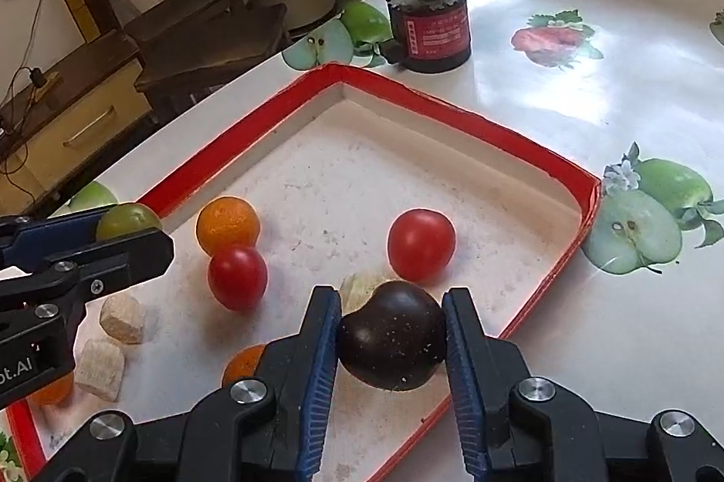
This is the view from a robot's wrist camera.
Give your best guess for how wide the dark round fruit is.

around 28 mm

Who's closer to the camera, the smaller tomato or the dark round fruit?

the dark round fruit

distance camera the tray

around 228 mm

